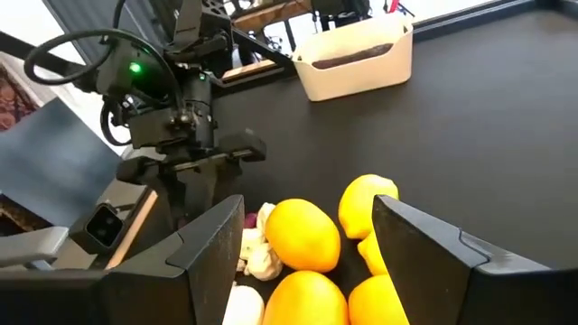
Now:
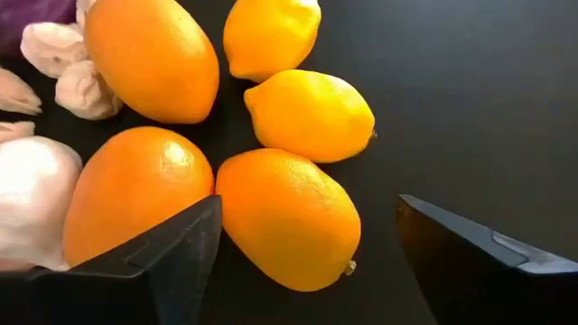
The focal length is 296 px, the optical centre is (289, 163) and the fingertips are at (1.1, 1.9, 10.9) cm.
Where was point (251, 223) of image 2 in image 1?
out of view
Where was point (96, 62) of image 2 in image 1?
[270, 242]
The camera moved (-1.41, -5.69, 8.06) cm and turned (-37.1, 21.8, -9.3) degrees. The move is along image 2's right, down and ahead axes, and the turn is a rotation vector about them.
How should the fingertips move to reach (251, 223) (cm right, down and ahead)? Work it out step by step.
In image 1: out of view, so can't triangulate
Estimated depth ≈ 13.0 cm
Right of the camera = (x − centre x) × depth ÷ focal length = (251 − 289) × 13.0 ÷ 296 = -1.7 cm
Down from the camera = (y − centre y) × depth ÷ focal length = (223 − 163) × 13.0 ÷ 296 = 2.6 cm
Offset = (right, down, depth) − fingertips = (-1.7, 2.6, 13.0) − (1.1, 1.9, 10.9) = (-2.8, 0.7, 2.1) cm
Is that point where the fingertips would close? no
